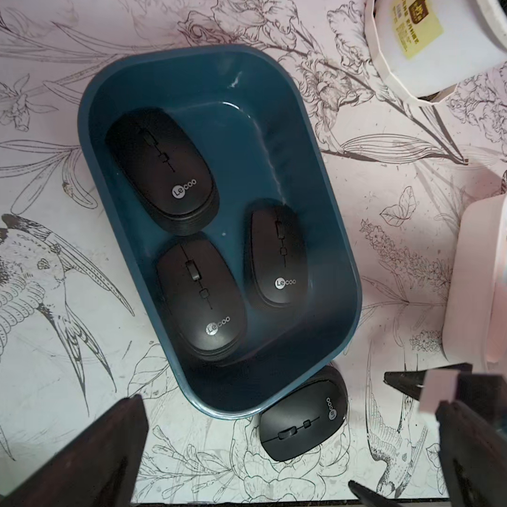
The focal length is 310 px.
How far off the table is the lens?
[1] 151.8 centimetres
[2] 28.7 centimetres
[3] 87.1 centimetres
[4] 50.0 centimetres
2
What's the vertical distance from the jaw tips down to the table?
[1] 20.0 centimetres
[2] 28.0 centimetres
1
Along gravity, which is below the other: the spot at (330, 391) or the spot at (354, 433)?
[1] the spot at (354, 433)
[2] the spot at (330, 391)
1
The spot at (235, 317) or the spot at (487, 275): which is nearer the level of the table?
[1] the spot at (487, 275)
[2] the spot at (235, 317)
2
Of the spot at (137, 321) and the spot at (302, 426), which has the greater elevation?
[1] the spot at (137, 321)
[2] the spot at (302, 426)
2
